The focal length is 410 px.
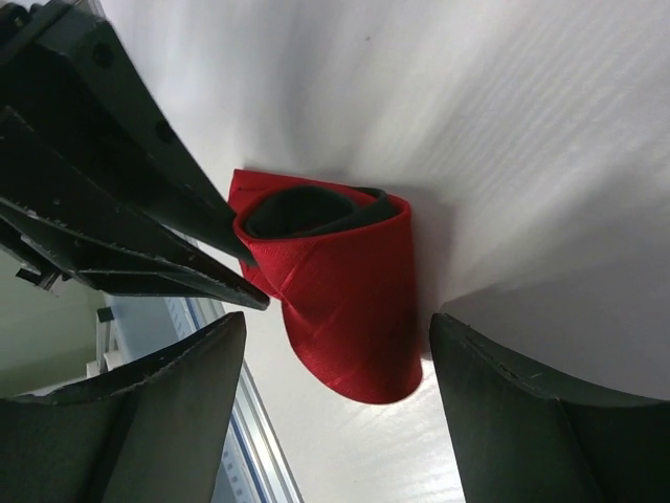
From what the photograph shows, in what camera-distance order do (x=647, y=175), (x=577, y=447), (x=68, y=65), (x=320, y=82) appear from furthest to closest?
(x=320, y=82)
(x=68, y=65)
(x=647, y=175)
(x=577, y=447)

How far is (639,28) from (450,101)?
0.05m

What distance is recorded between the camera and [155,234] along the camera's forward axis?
0.491ft

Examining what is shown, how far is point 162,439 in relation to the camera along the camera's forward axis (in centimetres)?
7.9

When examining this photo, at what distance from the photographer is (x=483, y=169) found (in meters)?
0.13

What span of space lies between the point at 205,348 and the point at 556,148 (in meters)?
0.11

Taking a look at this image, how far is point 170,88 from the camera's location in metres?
0.34

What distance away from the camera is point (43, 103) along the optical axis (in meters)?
0.13

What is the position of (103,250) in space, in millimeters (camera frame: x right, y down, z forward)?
(-99, 1, 164)

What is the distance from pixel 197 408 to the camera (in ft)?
0.32

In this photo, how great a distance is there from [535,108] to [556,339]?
2.78 inches

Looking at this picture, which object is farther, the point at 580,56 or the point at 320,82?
the point at 320,82

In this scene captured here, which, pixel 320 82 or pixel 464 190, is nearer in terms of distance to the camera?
pixel 464 190

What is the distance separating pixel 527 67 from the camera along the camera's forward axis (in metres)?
0.12

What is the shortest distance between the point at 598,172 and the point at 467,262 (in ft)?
0.17

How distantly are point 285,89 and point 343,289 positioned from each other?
0.409ft

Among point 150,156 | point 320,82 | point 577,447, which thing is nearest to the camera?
point 577,447

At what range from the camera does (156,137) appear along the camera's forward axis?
15.0 cm

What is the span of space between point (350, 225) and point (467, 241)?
0.04 metres

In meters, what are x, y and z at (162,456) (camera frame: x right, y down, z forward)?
(-0.037, 0.042, 0.080)

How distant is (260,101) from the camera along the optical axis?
0.771 feet

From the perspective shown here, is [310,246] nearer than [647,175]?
No

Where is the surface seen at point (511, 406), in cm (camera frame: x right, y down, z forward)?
(3.3, 3.1, 7.9)
